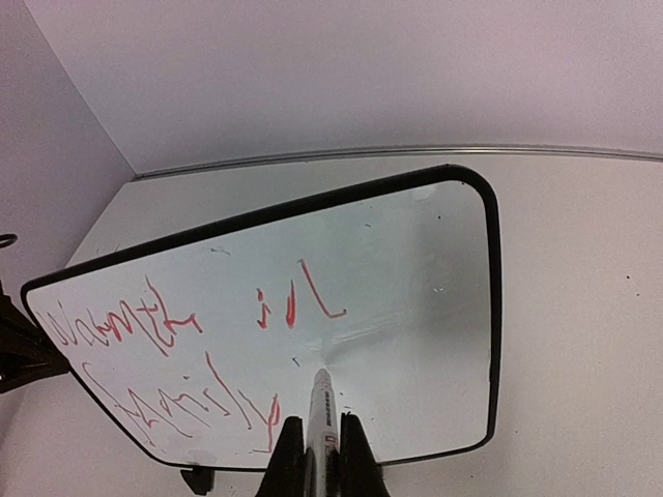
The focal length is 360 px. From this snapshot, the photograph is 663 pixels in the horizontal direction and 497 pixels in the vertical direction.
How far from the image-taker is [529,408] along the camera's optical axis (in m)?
0.239

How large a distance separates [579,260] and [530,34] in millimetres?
273

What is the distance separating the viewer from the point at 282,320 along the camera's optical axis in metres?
0.173

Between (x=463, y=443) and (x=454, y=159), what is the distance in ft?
1.200

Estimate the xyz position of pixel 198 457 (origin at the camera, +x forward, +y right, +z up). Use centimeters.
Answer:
(25.6, -10.8, -17.9)

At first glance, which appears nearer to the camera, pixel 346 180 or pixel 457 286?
pixel 457 286

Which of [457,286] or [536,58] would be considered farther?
[536,58]

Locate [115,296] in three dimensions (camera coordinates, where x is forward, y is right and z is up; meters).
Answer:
(0.179, -0.120, -0.028)

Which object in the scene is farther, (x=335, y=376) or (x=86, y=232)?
(x=86, y=232)

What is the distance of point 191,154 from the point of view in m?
0.681

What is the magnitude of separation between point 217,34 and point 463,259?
49.5 centimetres

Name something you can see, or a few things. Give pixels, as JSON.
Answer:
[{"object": "slim white marker pen", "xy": [319, 407]}]

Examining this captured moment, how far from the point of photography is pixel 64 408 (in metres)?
0.369

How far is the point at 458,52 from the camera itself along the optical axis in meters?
0.382

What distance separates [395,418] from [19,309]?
28.22 inches

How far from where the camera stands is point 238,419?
0.730 ft

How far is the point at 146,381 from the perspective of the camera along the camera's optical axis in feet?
0.696

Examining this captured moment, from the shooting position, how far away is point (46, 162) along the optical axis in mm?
566
